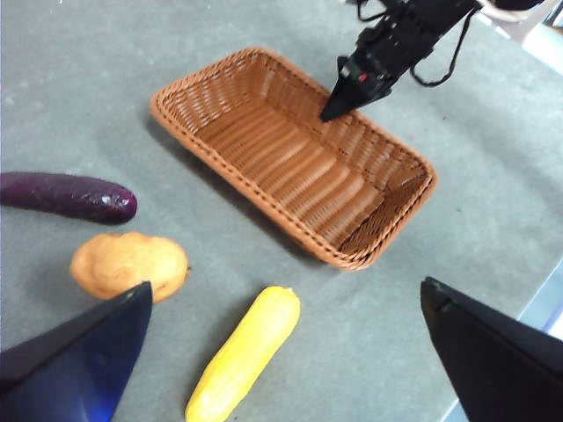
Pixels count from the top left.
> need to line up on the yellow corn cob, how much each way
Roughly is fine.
4 cm left / 16 cm down
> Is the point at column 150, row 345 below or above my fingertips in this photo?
Below
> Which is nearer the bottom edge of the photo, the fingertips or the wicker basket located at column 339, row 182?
The fingertips
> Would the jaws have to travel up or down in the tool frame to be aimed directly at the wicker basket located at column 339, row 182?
Down
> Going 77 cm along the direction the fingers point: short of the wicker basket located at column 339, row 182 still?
No
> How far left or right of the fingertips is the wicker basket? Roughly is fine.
6 cm right
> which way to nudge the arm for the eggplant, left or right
Left
